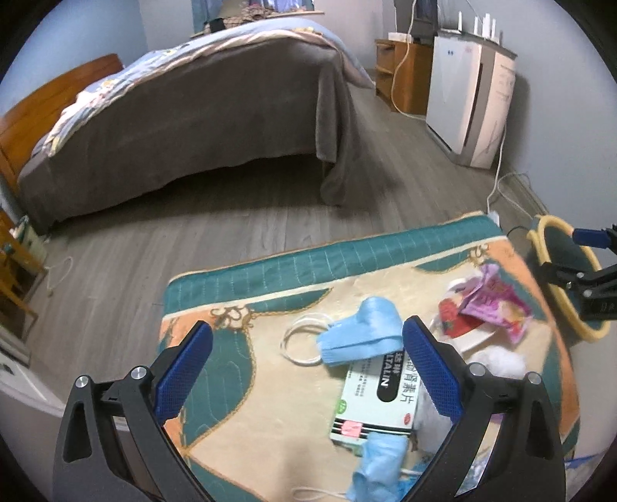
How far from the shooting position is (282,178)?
0.813 meters

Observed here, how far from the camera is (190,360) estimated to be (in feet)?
0.272

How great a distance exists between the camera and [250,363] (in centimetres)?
22.2

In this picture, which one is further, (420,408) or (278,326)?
(278,326)

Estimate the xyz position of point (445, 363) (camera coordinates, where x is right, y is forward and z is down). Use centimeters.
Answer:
(5.0, 7.0, 4.0)

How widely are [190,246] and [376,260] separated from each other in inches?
22.46

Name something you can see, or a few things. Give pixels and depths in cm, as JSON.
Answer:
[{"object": "patterned teal-and-peach mat", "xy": [246, 278], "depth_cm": 27.5}, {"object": "pink-purple snack wrapper", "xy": [492, 303], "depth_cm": 19.5}, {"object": "white medicine box", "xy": [376, 402], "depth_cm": 17.6}, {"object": "red wrapper", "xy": [455, 315], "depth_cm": 21.2}, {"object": "crumpled blue face mask", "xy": [360, 335], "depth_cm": 18.8}]

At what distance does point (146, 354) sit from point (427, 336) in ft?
2.019

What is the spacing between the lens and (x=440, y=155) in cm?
89.9

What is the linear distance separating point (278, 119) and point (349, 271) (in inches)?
18.88

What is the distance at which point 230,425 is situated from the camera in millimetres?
180

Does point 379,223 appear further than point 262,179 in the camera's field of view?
No

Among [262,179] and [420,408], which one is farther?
[262,179]

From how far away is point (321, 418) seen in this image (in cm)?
18.5

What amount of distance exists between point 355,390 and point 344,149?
23.24 inches

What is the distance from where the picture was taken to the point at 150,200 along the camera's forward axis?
820 mm

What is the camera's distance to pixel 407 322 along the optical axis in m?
0.106

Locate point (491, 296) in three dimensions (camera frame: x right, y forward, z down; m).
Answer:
(0.196, 0.196, 0.045)
